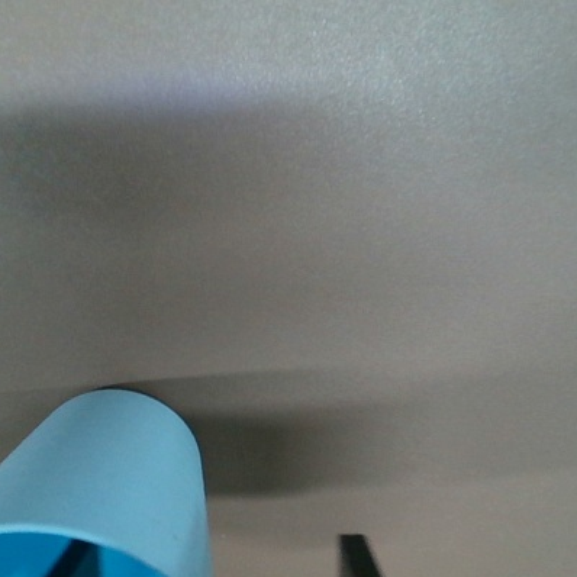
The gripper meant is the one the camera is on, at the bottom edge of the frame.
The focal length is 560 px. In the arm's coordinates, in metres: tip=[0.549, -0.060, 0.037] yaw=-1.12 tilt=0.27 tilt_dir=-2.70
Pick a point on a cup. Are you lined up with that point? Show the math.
Cup: at (102, 480)
Where the gripper would land: (220, 554)
Error right in the picture ≈ -0.027 m
Error up in the picture ≈ 0.036 m
Picture right, in the arm's axes = (cos(yaw), sin(yaw)) = (cos(-1.12), sin(-1.12)) = (0.436, -0.900)
Picture up, in the arm's axes = (-sin(yaw), cos(yaw)) = (0.900, 0.436)
Move = error right * picture right + error up * picture up = -0.027 * (0.436, -0.900) + 0.036 * (0.900, 0.436) = (0.021, 0.040) m
Target = tip + move = (0.549, -0.060) + (0.021, 0.040) = (0.570, -0.020) m
Distance to move = sqrt(0.021^2 + 0.040^2) = 0.045 m
Lined up (within 0.02 m)? 0.045 >= 0.02, so no
